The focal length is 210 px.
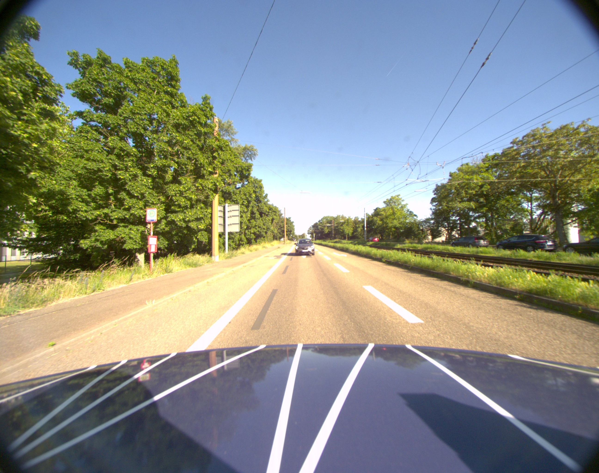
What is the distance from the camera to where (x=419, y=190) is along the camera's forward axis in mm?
30454

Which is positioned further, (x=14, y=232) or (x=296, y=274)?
(x=296, y=274)

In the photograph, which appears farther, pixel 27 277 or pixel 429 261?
pixel 27 277

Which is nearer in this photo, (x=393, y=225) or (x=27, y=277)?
(x=27, y=277)

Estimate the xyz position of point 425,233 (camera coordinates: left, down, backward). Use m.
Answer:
(-31.71, -1.26, -53.48)

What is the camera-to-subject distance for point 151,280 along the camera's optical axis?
8967 millimetres

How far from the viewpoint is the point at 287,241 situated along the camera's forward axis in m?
68.7

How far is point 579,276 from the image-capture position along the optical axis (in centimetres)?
784

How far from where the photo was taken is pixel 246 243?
3628 centimetres

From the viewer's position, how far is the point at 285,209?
221 feet

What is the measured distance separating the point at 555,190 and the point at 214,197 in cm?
3268

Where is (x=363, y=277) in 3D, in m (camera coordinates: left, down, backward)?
(-2.53, 1.56, -8.47)

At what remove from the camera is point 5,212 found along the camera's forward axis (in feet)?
17.8

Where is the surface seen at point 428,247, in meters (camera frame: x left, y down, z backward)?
(-13.36, 0.94, -21.95)

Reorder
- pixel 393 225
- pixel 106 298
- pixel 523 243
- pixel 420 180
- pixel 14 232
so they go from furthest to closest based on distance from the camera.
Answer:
pixel 393 225 > pixel 523 243 > pixel 420 180 > pixel 106 298 > pixel 14 232

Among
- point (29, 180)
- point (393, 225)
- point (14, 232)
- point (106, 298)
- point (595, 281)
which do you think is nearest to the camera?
point (29, 180)

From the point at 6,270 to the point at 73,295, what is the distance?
3723cm

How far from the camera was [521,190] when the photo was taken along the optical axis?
3045 centimetres

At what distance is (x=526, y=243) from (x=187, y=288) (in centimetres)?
2712

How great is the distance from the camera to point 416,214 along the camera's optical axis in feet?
186

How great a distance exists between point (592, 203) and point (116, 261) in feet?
154

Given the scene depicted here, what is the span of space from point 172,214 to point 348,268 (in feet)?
36.5

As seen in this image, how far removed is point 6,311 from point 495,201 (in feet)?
150
